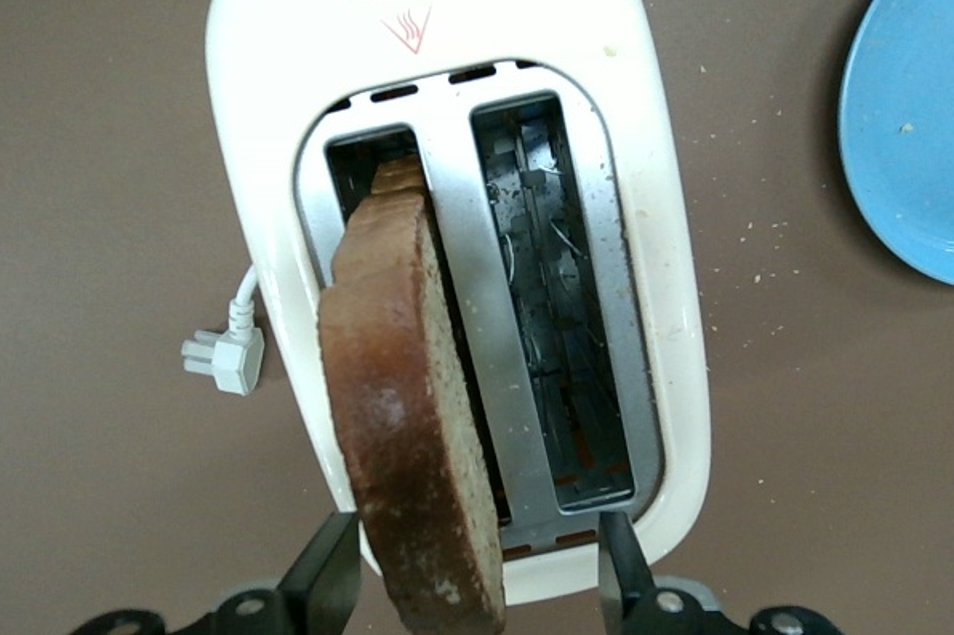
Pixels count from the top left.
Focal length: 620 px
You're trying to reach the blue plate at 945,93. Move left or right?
right
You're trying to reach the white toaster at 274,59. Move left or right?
left
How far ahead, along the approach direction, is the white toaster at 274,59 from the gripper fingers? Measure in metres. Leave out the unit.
0.008
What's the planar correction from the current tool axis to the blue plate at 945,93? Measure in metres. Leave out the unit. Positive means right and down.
[0.234, -0.159]
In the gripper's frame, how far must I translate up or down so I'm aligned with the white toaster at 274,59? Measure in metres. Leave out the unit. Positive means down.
-0.126
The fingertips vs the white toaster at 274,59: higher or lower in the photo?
lower
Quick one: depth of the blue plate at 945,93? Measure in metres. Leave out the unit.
0.322
